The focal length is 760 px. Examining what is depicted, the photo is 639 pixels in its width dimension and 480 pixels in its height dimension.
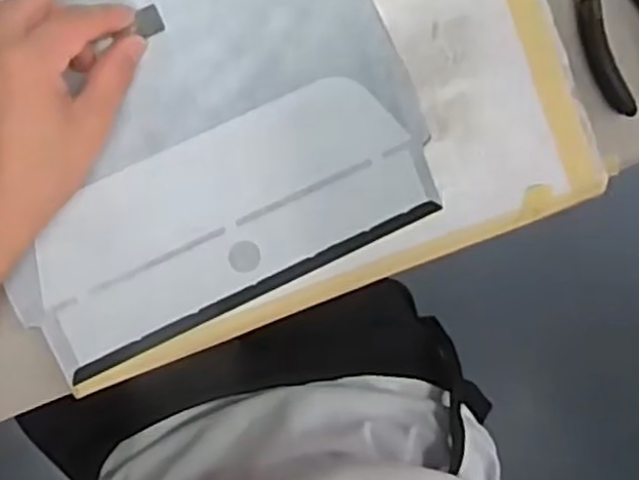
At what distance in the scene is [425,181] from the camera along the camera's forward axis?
44.7 cm

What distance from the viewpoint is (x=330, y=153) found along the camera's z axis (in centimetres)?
43.3

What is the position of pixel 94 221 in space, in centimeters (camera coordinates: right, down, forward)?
(-12.5, -1.1, 40.9)

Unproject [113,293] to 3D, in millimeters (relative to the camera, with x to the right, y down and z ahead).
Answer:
(-116, 30, 415)

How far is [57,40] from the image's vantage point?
0.360 metres

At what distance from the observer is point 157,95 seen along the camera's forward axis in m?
0.417

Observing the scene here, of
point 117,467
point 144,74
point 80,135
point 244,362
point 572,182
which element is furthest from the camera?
point 244,362

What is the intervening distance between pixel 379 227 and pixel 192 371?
0.911 feet

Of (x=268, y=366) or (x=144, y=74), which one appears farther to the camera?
(x=268, y=366)

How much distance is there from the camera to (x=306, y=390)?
0.583m

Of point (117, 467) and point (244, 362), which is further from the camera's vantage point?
point (244, 362)

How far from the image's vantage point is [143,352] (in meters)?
0.423

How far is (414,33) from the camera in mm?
446

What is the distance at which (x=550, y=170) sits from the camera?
46.3 cm

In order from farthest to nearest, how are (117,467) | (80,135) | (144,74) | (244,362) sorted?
(244,362) → (117,467) → (144,74) → (80,135)

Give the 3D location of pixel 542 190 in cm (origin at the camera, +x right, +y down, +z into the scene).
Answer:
(12.8, -2.9, 46.3)

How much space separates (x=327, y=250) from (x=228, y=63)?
11.9cm

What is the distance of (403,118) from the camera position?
17.19 inches

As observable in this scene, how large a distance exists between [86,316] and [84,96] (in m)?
0.120

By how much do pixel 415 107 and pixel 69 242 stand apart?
209 millimetres

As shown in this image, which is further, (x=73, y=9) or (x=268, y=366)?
(x=268, y=366)

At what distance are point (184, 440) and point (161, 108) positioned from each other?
278 mm

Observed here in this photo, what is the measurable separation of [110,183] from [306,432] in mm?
246
